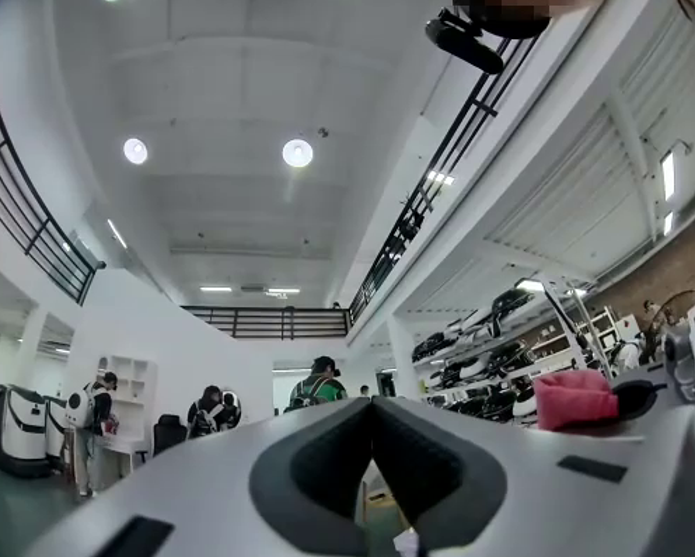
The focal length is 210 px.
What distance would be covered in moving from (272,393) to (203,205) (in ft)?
14.442

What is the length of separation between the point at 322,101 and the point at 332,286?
4.866 meters

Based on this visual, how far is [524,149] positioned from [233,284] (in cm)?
715.9

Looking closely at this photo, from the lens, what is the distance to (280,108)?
3178mm

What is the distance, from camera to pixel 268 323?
4.681 m

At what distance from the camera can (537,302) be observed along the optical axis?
1145mm

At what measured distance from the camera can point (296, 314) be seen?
4.997m

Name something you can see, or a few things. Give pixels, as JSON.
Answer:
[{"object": "cloth", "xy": [575, 399]}]

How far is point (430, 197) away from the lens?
2.574 m

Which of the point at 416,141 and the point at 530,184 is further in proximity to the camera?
the point at 416,141

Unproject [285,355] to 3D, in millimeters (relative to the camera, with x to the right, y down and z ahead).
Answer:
(-1373, 1654, 4323)

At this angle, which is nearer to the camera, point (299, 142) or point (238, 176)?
point (299, 142)

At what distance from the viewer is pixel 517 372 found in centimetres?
116.8

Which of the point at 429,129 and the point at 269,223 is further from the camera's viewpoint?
the point at 269,223

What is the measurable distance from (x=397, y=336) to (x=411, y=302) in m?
0.526

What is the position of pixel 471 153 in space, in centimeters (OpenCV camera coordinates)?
(107.9, -114.4, 156.4)

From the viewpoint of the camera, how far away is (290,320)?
4872 mm

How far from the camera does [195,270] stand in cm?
562.6
